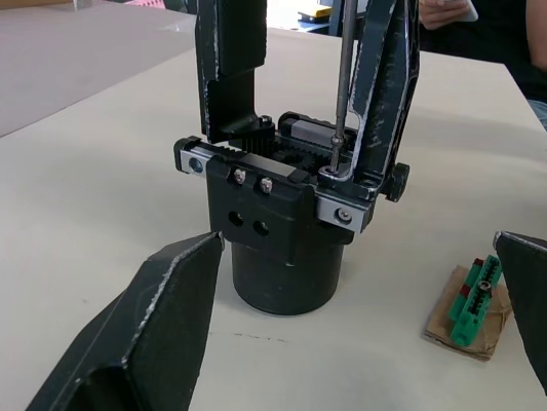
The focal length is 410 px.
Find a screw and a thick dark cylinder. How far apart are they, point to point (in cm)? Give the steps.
Screw: pixel (240, 175), depth ~ 13.0 cm
Thick dark cylinder: pixel (277, 288), depth ~ 15.8 cm
Offset in the image plane ~ 4.2 cm
Depth offset = 15.8 - 13.0 = 2.8 cm
Straight-line distance = sqrt(offset in the image plane**2 + depth offset**2) = sqrt(4.2**2 + 2.8**2) = 5.0 cm
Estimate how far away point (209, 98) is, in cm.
13.7
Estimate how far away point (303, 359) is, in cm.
15.3
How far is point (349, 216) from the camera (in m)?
0.13
